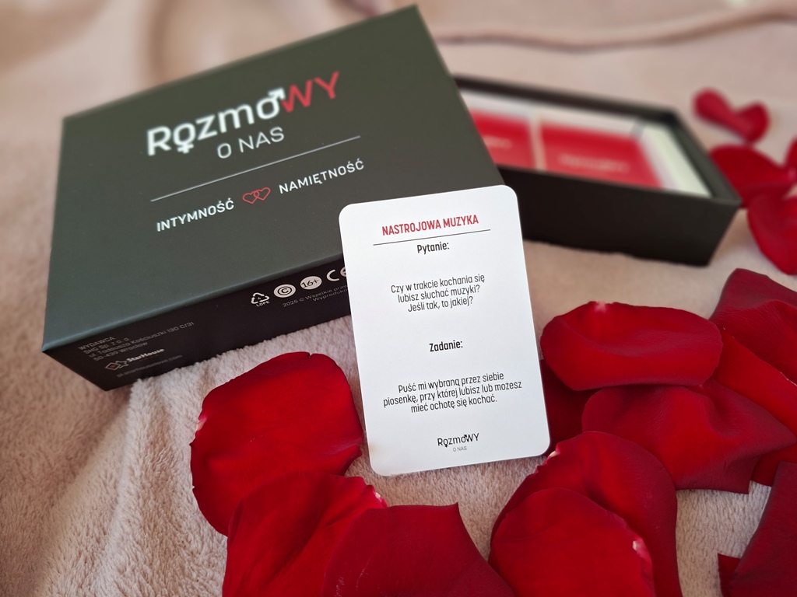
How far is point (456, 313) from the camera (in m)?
0.17
